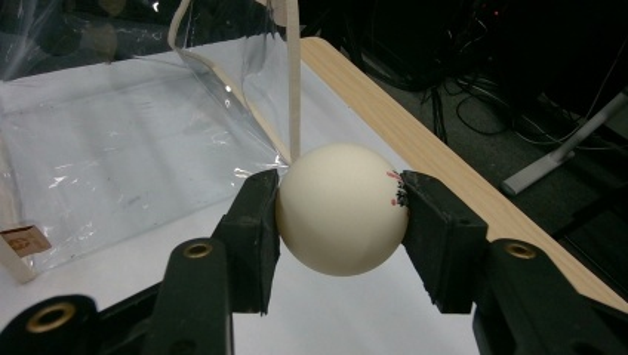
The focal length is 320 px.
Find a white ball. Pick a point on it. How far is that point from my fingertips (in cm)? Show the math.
Where the fingertips would meet: at (338, 195), depth: about 11.2 cm
White ball: at (341, 210), depth: about 8.3 cm
Forward = object depth - fingertip depth = 8.3 - 11.2 = -2.9 cm
Right of the fingertips: about -0.2 cm
Down from the fingertips: about 0.2 cm
Distance = sqrt(forward^2 + right^2 + down^2) = sqrt((-2.9)^2 + (-0.2)^2 + 0.2^2) = 2.9 cm
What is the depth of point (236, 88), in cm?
41.6
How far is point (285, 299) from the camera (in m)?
0.261
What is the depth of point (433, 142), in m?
0.446
